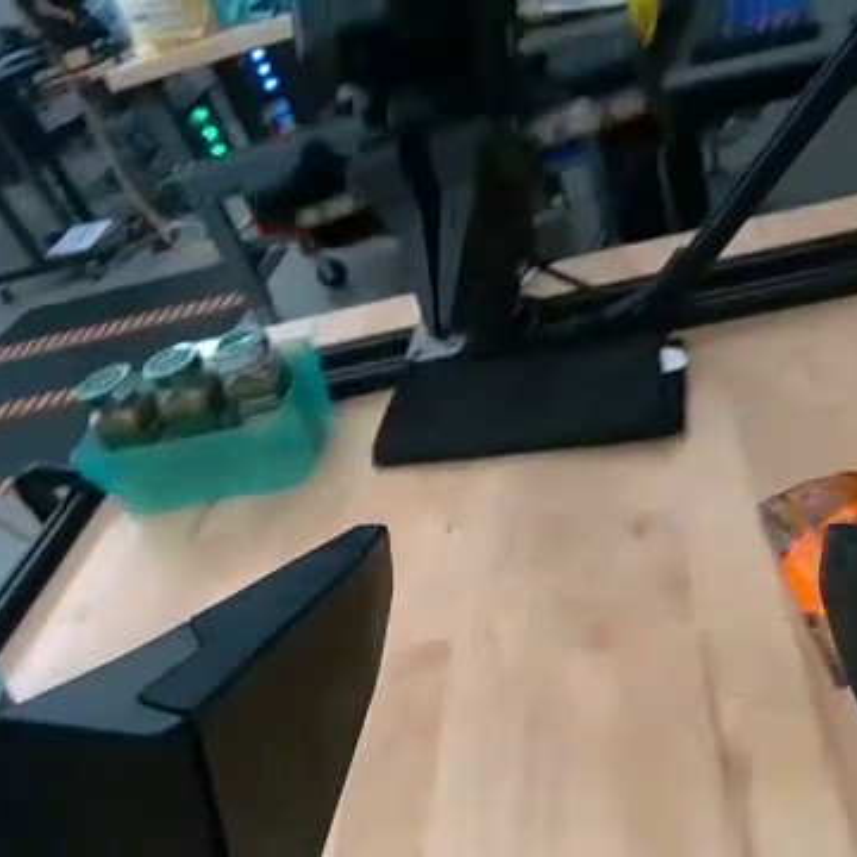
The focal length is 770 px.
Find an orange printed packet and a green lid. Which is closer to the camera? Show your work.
Orange printed packet: at (848, 498), depth ≈ 43.6 cm
Green lid: at (172, 365), depth ≈ 59.1 cm
Depths: 43.6 < 59.1
Answer: orange printed packet
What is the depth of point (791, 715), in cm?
36.1
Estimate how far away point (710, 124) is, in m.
1.031
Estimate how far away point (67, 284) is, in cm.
420.6
